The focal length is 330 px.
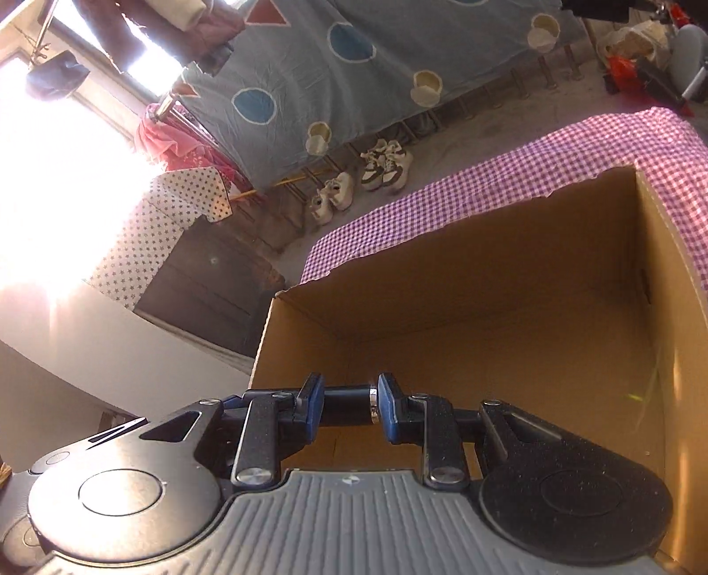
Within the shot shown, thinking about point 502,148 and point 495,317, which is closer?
point 495,317

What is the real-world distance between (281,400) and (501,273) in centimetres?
18.6

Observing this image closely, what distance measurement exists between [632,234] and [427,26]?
1233mm

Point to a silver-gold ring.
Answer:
(374, 403)

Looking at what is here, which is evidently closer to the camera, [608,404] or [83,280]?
[608,404]

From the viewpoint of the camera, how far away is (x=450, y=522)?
0.044m

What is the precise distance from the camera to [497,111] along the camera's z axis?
1138mm

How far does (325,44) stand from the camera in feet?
3.298

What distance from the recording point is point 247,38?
0.988 m

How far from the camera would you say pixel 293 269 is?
4.960ft

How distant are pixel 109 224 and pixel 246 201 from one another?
0.968m

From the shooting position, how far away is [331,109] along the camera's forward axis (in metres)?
1.268

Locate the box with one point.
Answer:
[486, 283]

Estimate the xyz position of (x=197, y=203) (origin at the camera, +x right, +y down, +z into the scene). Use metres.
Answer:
(-0.584, -0.377, 1.127)

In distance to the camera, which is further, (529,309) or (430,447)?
(529,309)

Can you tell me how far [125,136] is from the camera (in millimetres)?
1439

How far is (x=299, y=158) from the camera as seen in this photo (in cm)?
151.2

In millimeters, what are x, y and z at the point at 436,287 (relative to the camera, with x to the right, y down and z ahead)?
(66, -11, 248)

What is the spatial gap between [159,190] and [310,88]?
0.749 m
